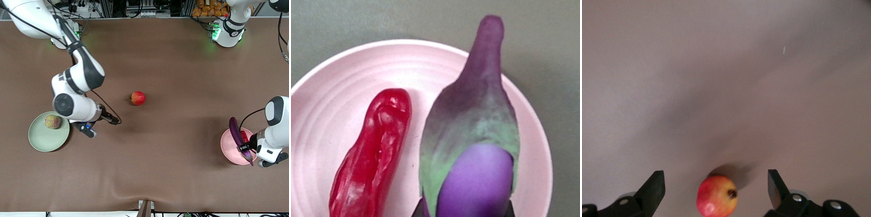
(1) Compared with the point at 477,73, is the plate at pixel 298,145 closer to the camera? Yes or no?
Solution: no
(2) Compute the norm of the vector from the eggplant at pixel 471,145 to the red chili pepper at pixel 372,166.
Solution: 12.5 centimetres
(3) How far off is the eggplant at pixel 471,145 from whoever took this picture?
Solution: 10.7 centimetres
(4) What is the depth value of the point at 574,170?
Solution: 24.8 centimetres
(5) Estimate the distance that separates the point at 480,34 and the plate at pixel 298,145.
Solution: 17.5 centimetres
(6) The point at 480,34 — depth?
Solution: 12.1 centimetres
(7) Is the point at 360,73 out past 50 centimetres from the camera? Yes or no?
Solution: no
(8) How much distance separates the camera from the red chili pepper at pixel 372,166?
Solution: 21.8 centimetres
